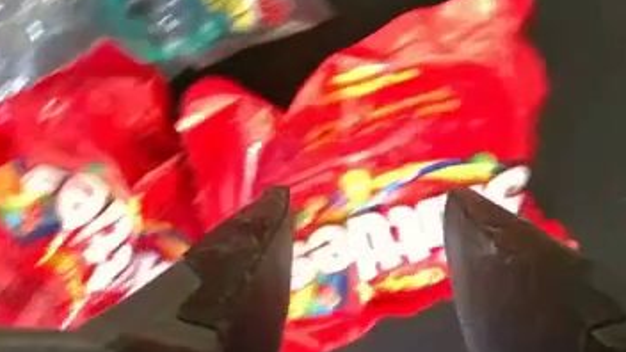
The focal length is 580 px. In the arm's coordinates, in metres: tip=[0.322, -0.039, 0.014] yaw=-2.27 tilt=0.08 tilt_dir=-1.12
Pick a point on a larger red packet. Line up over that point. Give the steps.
Larger red packet: pixel (408, 123)
Spot straight below the gripper: (375, 216)
Offset right in the image ≈ 0.006 m
Offset up in the image ≈ 0.017 m
Image right, in the arm's axes = (cos(yaw), sin(yaw)) = (cos(-2.27), sin(-2.27)) = (-0.644, -0.765)
Image up, in the arm's axes = (-sin(yaw), cos(yaw)) = (0.765, -0.644)
Move = offset right × image right + offset up × image up = 0.006 × (-0.644, -0.765) + 0.017 × (0.765, -0.644) = (0.009, -0.016) m
New position = tip + move = (0.322, -0.039) + (0.009, -0.016) = (0.331, -0.055) m
Length of the move = √(0.009² + (-0.016)²) = 0.018 m
Lined up before the move (within 0.02 m)? 0.018 < 0.02, so yes
